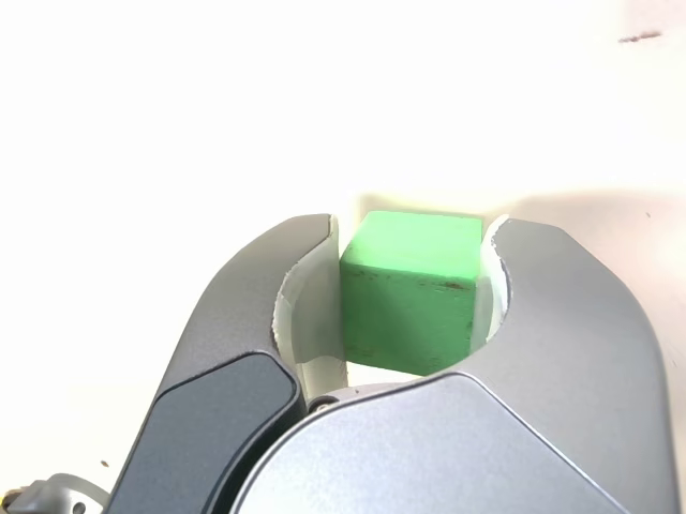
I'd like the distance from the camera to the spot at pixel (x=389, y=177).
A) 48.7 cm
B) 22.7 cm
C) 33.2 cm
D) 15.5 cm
D)
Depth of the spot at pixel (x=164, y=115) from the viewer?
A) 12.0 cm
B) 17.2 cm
B)
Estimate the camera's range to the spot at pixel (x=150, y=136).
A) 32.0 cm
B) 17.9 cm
B)
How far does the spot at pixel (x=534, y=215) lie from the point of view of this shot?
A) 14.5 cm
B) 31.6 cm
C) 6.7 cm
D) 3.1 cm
A)
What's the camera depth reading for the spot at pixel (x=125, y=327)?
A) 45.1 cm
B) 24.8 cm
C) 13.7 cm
B)
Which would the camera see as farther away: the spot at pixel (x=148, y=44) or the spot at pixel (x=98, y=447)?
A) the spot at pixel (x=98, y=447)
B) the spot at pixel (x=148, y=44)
A)
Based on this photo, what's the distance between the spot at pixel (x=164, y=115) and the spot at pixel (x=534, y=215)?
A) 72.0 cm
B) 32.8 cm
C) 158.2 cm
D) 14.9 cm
D)
